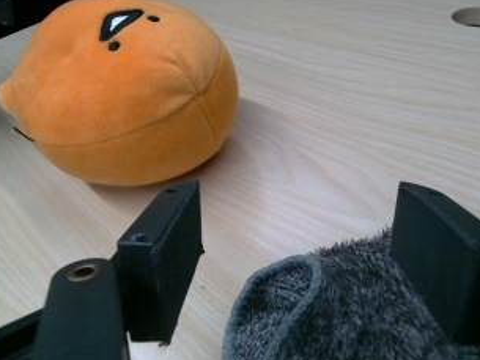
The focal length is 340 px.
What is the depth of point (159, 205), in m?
0.086
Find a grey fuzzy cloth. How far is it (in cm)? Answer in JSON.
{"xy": [329, 310], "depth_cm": 12.9}
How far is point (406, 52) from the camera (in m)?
0.311
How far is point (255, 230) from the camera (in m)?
0.196
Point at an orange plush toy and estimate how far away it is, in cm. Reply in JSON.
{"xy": [118, 91], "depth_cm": 17.0}
